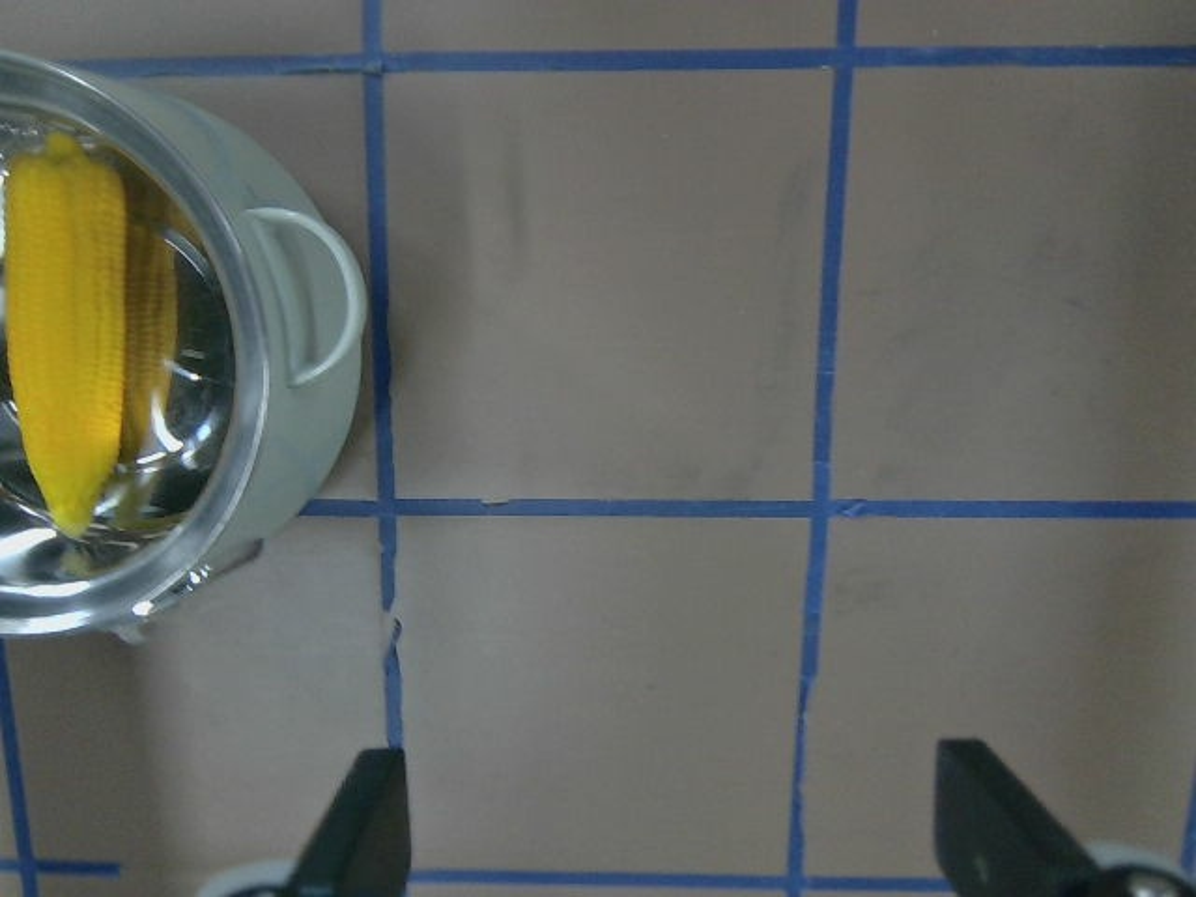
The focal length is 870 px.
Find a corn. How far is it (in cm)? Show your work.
Location: (64, 204)
Opposite edges: (66, 135), (66, 533)
Span in the image = 533 − 135 = 398 px
True span ≈ 18.2 cm
Depth = focal length × true span ÷ span in the image = 870 × 18.2 ÷ 398 = 39.8 cm
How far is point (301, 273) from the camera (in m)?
0.354
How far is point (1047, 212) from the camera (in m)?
0.445
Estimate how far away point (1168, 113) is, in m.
0.434
